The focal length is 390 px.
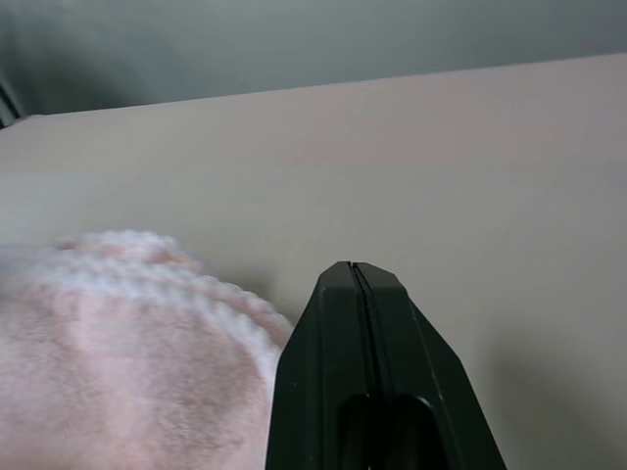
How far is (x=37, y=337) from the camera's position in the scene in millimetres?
117

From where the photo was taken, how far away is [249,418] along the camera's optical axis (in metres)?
0.10

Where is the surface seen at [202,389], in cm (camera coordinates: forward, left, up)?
(10.4, 2.9, -4.2)

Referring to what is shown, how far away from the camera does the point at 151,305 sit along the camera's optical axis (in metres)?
0.11

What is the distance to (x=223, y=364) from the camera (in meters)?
0.10

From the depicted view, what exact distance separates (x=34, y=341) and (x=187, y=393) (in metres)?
0.05

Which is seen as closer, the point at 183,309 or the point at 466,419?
the point at 466,419

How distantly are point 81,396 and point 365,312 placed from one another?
95 mm

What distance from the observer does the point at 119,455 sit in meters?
0.11

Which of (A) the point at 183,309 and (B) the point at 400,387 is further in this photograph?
(A) the point at 183,309

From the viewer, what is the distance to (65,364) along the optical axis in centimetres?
11.6

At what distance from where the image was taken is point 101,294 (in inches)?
4.51

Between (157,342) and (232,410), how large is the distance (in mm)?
28

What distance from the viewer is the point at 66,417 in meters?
0.11

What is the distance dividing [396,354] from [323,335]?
0.01 metres

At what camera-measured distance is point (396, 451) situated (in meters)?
0.06

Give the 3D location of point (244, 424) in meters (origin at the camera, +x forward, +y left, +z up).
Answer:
(0.102, 0.017, -0.050)

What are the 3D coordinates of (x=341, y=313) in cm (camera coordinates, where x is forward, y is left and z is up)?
(6.7, -0.6, -1.4)

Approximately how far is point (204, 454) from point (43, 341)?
0.202 feet

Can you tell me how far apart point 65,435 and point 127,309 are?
0.04m
